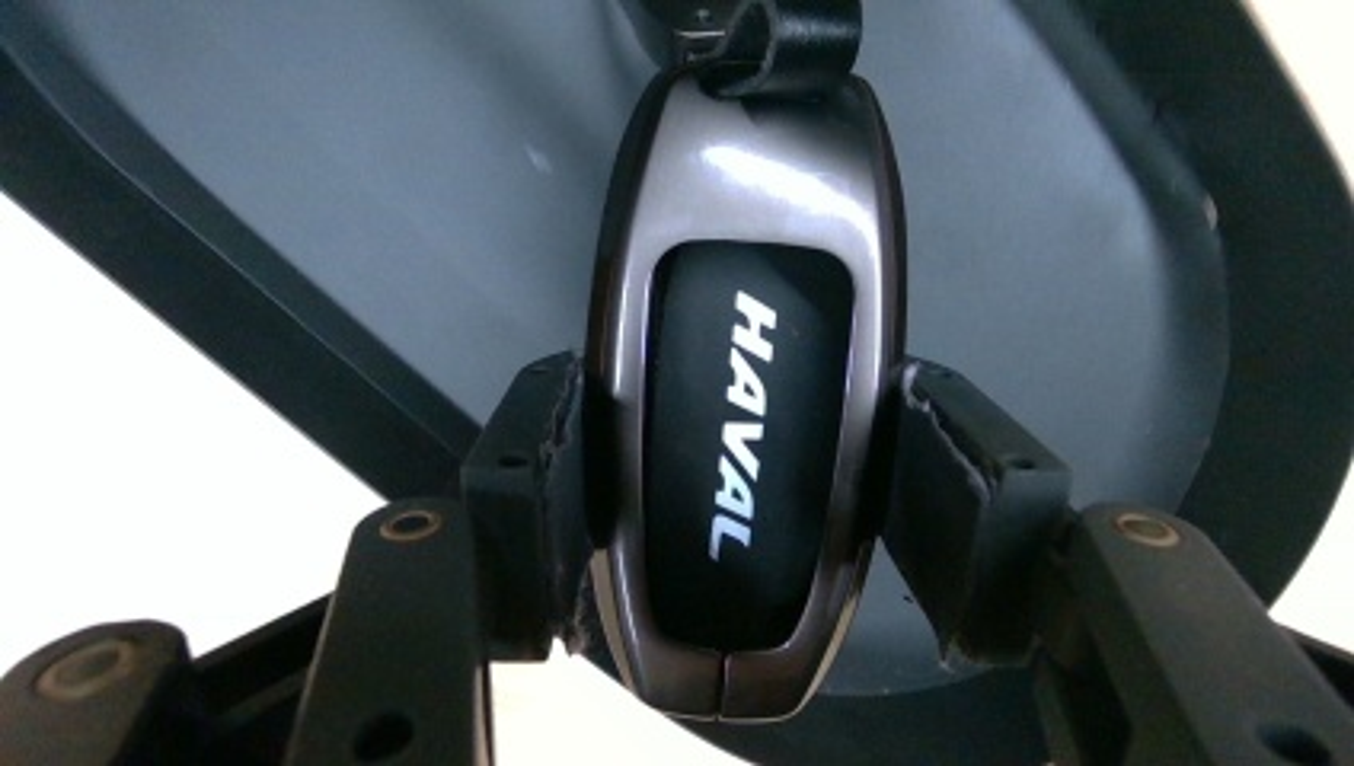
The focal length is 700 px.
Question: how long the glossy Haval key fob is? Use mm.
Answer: around 78 mm

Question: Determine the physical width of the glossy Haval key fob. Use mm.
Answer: around 34 mm

